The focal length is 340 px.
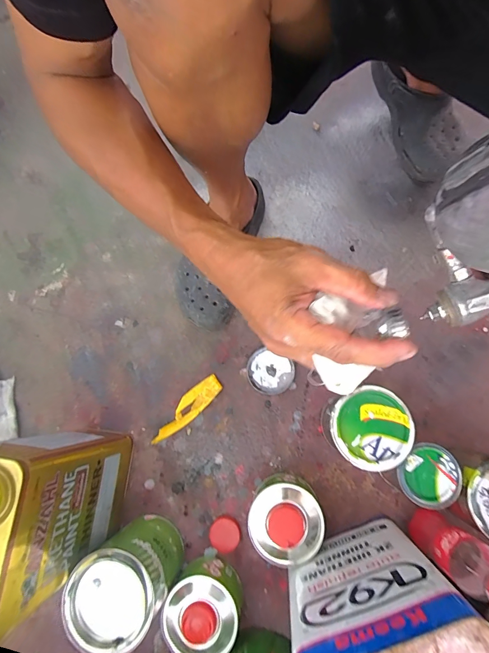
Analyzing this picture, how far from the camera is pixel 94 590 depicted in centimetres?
41.5

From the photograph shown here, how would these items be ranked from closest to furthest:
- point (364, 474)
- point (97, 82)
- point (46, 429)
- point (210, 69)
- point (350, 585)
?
point (210, 69) < point (97, 82) < point (350, 585) < point (364, 474) < point (46, 429)

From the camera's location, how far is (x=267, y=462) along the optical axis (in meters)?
0.541

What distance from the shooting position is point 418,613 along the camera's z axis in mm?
291

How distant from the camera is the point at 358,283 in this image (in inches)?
9.55

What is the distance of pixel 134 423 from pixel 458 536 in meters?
0.483

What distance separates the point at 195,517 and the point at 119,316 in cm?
35.8

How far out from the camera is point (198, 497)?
21.33 inches

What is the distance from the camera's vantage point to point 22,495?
0.329 meters

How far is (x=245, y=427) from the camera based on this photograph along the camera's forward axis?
553 millimetres

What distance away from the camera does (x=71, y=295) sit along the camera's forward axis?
636 mm

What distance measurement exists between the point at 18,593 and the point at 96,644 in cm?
12.9

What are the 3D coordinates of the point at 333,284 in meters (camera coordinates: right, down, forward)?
(0.065, -0.031, 0.247)

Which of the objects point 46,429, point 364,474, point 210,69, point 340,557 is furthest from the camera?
point 46,429

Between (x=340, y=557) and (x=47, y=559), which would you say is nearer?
(x=47, y=559)

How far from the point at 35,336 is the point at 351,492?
606 millimetres

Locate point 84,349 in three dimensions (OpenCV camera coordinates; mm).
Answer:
(-284, 40, 614)

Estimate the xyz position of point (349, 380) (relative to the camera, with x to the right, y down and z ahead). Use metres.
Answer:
(0.077, 0.040, 0.249)

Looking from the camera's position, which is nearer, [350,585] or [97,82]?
[97,82]

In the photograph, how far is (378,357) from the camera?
8.73 inches

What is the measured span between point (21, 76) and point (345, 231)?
80.3 centimetres

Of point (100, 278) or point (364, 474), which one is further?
point (100, 278)

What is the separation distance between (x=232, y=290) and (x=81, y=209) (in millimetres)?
552
